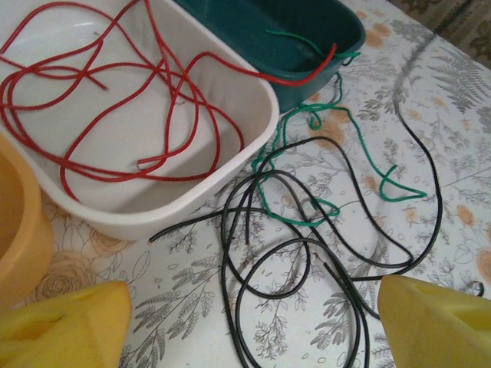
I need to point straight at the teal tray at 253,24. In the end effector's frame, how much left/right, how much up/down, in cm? Right 0.4 cm and up 9.0 cm
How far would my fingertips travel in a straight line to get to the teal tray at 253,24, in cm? Roughly 35.7 cm
